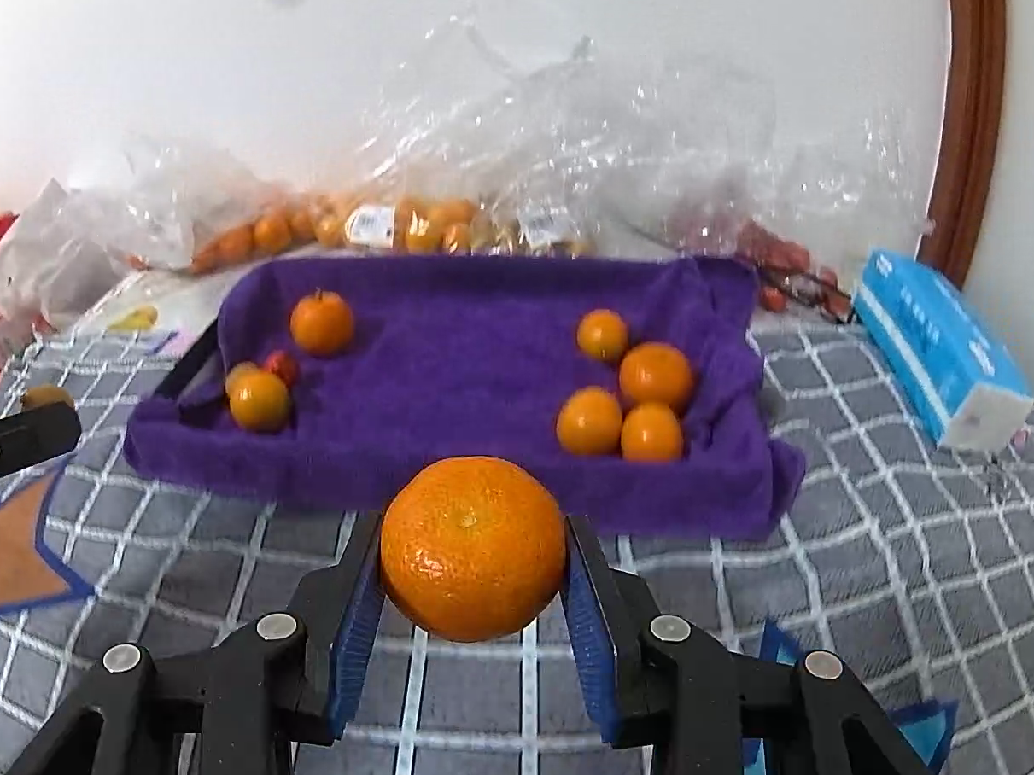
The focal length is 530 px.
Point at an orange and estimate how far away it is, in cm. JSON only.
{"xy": [470, 539], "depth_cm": 9.8}
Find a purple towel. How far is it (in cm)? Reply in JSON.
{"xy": [461, 362], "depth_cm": 32.8}
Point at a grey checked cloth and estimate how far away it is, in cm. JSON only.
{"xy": [489, 751], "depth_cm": 15.2}
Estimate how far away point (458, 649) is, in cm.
18.8
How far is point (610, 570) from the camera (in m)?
0.09
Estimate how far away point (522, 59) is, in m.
0.44
